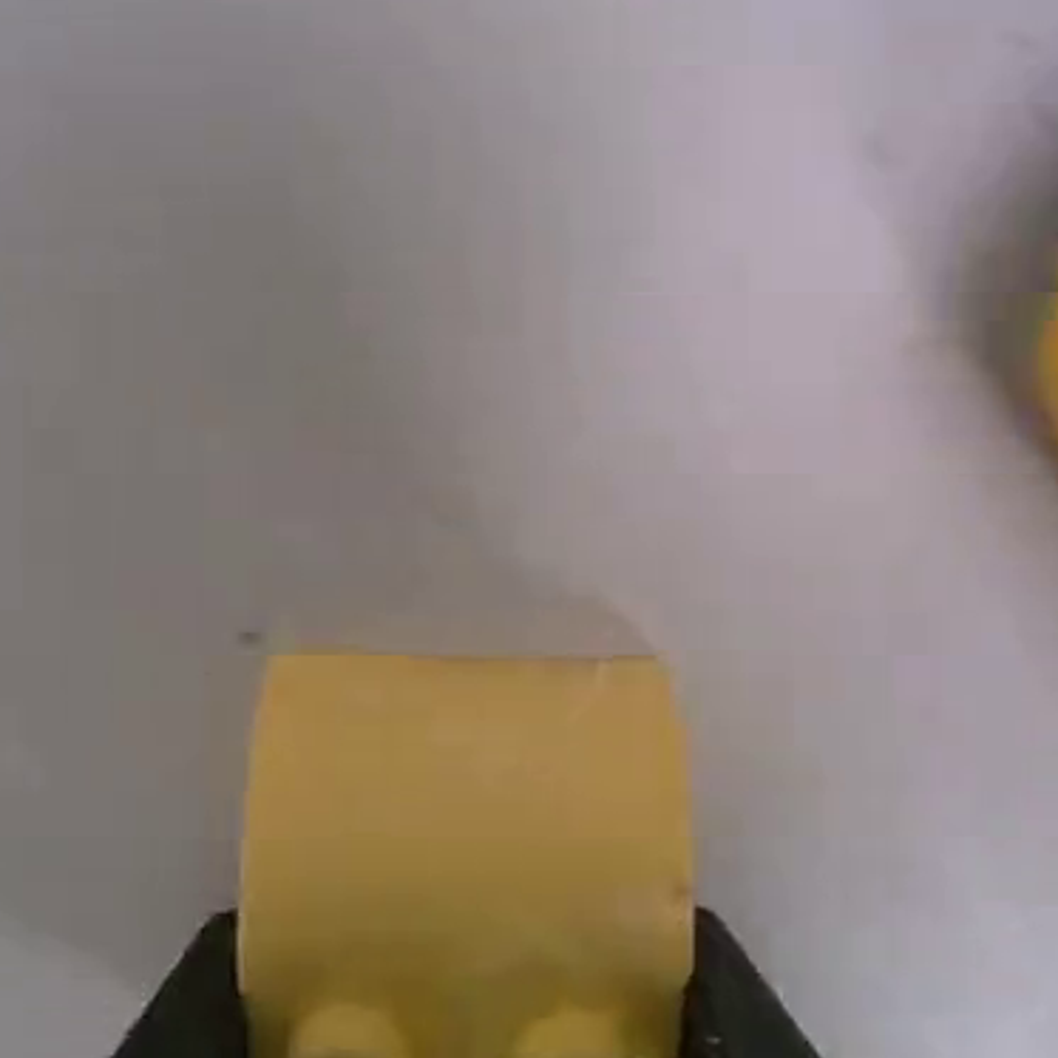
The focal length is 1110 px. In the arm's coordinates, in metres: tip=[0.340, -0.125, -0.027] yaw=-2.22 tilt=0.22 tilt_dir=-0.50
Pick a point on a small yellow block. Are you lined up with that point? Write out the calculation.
Small yellow block: at (466, 792)
Where the gripper would land: (460, 977)
Offset right in the image ~ 0.000 m
Offset up in the image ~ 0.023 m
Image right, in the arm's axes = (cos(yaw), sin(yaw)) = (cos(-2.22), sin(-2.22)) = (-0.605, -0.797)
Image up, in the arm's axes = (-sin(yaw), cos(yaw)) = (0.797, -0.605)
Move = offset right * image right + offset up * image up = 0.000 * (-0.605, -0.797) + 0.023 * (0.797, -0.605) = (0.018, -0.014) m
New position = tip + move = (0.340, -0.125) + (0.018, -0.014) = (0.358, -0.139) m
Distance to move = sqrt(0.018**2 + (-0.014)**2) = 0.023 m
Lined up (within 0.02 m)? 0.023 >= 0.02, so no
